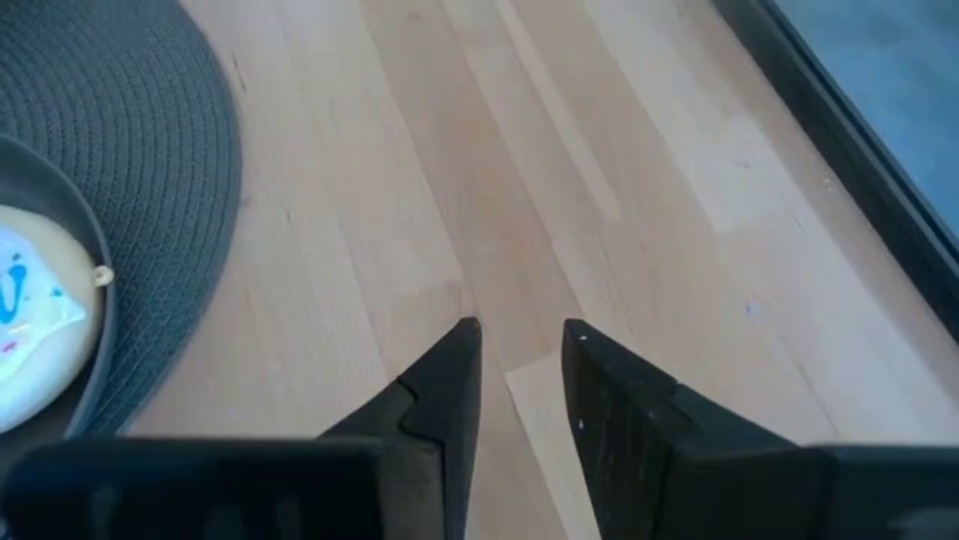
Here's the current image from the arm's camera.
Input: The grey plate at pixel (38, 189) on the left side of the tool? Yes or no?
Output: Yes
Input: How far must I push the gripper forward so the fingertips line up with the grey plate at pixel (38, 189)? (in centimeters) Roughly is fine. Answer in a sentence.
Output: The fingertips would draw even with the grey plate at pixel (38, 189) after a forward move of 10 cm.
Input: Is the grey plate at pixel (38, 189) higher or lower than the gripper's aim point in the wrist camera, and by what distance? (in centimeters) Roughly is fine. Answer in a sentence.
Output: In the eye-in-hand camera, the up/down gap between the gripper's aim and the grey plate at pixel (38, 189) is 2 cm up.
